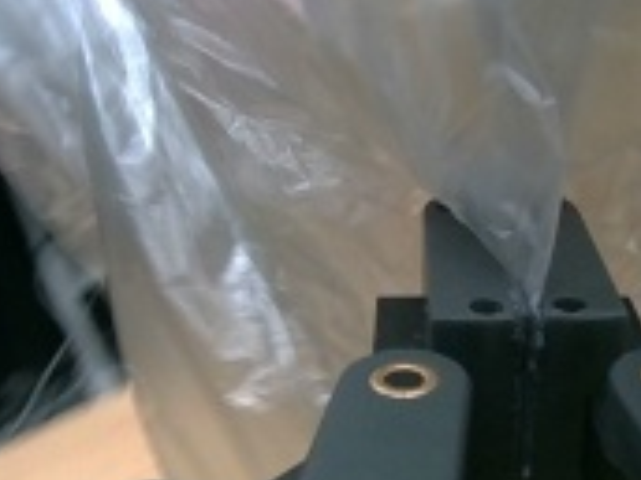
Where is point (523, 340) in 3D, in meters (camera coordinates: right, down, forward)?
(0.022, 0.011, 0.085)

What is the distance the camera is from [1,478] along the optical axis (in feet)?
1.490

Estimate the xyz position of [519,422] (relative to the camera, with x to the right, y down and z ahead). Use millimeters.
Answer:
(22, 20, 86)

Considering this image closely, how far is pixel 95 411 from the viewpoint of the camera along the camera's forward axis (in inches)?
19.53

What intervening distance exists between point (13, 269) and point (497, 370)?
2.147 m

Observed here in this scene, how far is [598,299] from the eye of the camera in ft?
0.282

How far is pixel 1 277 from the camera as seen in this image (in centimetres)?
208.6

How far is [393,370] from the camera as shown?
0.254ft

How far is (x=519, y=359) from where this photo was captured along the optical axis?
8.5 cm

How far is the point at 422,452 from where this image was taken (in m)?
0.066

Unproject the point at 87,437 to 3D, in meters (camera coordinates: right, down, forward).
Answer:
(-0.127, 0.110, 0.471)

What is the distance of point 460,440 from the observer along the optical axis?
67mm

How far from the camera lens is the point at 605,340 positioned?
0.083 metres
